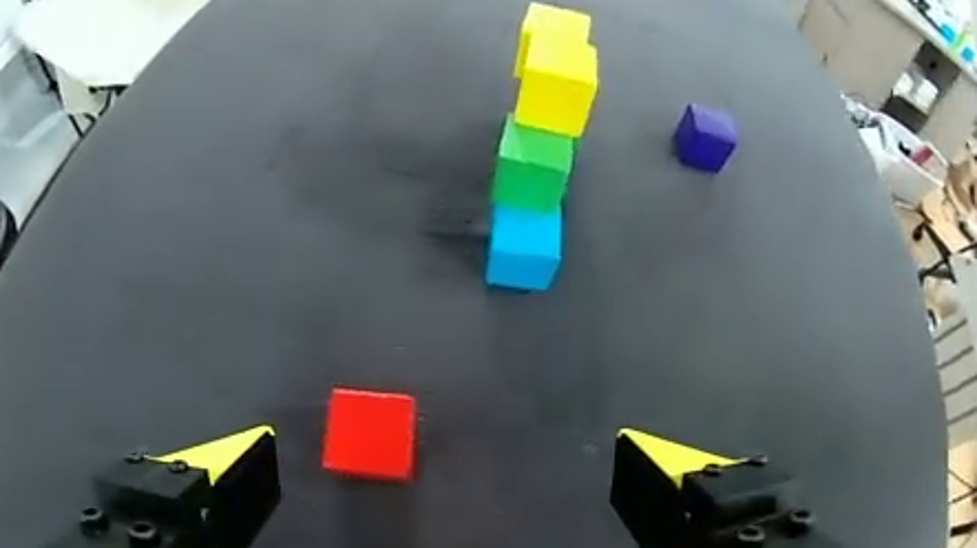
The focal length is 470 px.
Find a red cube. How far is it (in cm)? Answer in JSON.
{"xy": [370, 427], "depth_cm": 15.7}
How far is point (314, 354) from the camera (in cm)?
20.2
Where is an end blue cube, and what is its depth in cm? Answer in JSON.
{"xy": [527, 239], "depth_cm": 20.0}
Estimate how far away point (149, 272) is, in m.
0.219
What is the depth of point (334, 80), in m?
0.302
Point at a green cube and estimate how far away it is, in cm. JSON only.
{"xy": [533, 157], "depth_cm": 18.4}
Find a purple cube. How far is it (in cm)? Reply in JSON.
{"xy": [704, 140], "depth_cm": 25.2}
